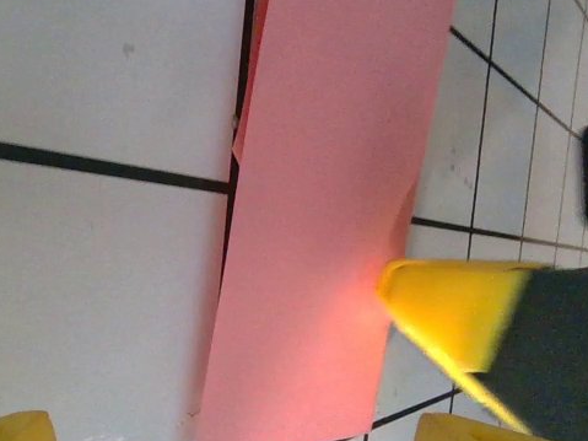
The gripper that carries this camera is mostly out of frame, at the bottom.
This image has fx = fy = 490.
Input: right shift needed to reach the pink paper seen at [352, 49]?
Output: Yes.
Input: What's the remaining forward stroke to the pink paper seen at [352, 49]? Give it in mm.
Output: 132 millimetres.
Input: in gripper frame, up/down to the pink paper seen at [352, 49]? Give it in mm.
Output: 62 millimetres up.
